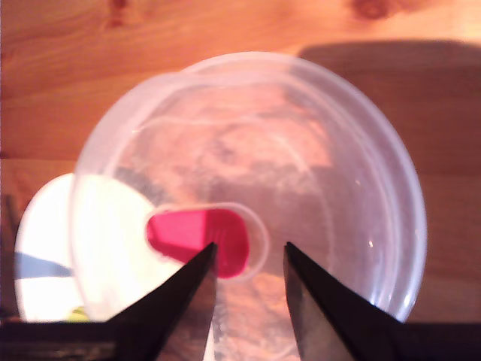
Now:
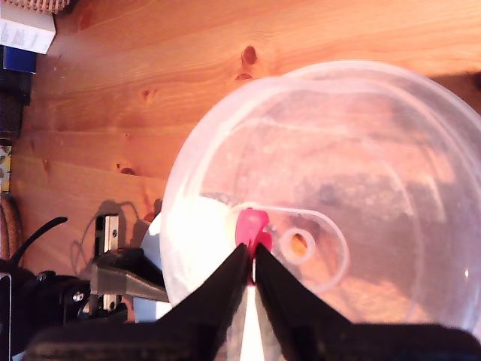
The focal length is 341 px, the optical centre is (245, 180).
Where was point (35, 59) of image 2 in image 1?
out of view
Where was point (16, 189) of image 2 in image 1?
out of view
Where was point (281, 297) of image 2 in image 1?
on the gripper
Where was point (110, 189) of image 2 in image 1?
out of view
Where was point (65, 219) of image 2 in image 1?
out of view
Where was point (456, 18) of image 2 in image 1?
out of view
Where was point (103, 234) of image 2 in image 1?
out of view
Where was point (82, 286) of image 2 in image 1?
out of view
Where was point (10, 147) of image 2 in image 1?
out of view
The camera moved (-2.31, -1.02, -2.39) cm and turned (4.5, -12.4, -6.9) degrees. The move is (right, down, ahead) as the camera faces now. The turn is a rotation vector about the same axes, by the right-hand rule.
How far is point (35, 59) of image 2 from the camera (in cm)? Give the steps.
Match in image 1: out of view, so can't triangulate
Estimated depth ≈ 59.3 cm
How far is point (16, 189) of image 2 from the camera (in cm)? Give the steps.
Match in image 1: out of view, so can't triangulate
Estimated depth ≈ 66.5 cm
